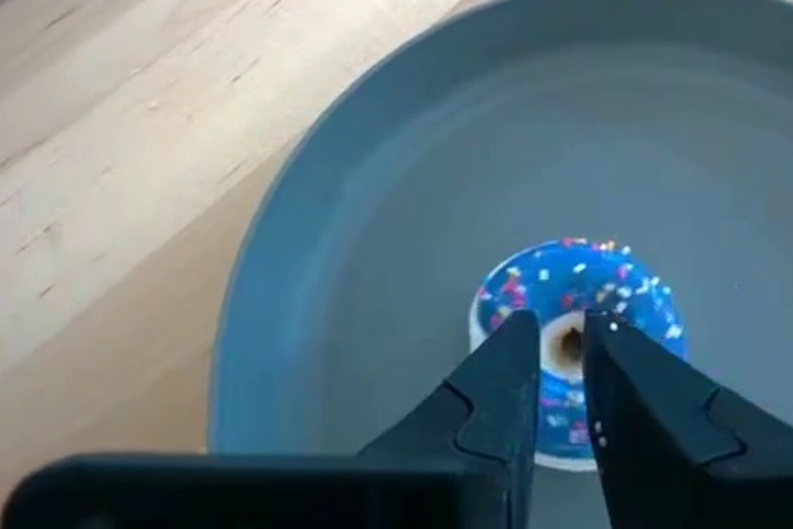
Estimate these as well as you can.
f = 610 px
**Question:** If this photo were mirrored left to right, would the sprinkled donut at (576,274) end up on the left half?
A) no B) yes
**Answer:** B

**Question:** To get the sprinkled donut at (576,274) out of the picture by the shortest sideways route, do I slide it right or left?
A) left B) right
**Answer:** B

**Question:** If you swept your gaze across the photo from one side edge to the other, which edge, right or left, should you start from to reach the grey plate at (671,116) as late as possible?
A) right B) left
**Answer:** B

